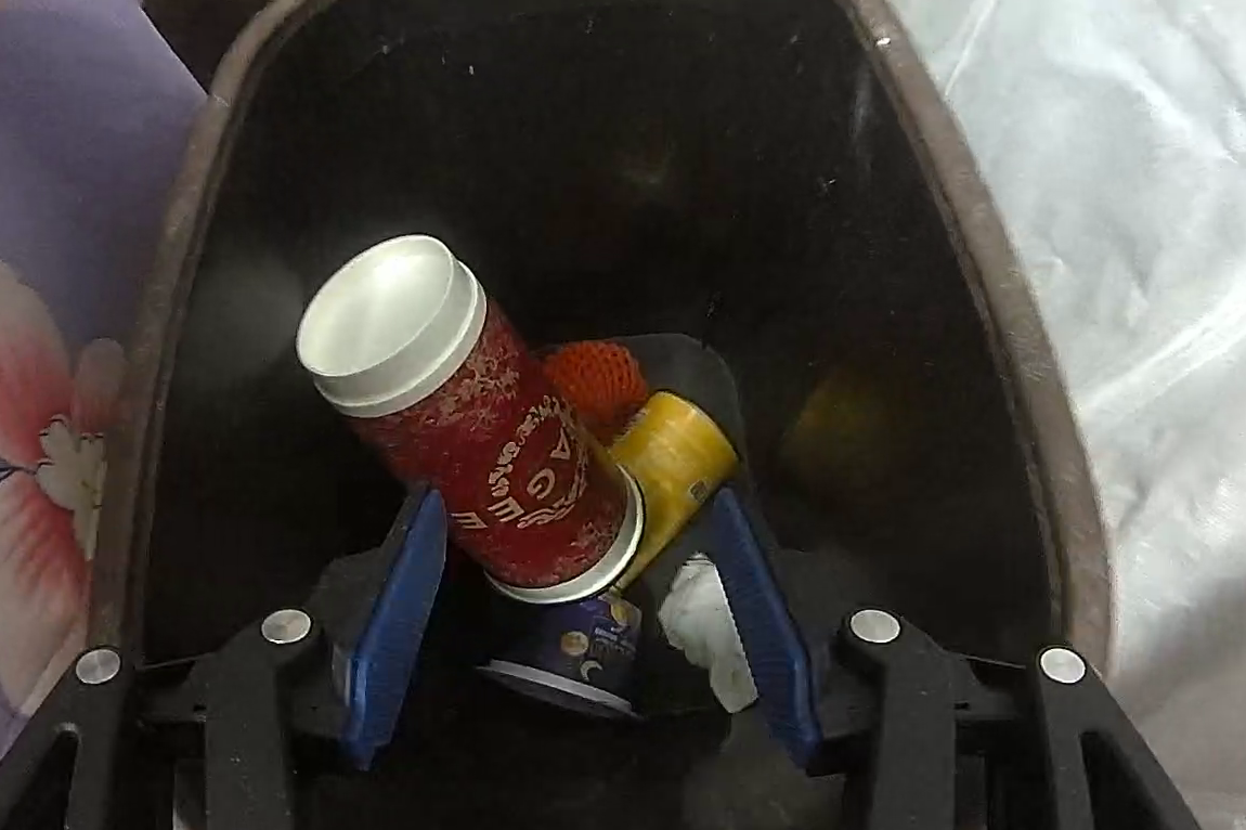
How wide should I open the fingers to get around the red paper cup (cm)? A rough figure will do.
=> 6cm
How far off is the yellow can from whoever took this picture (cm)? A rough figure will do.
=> 35cm
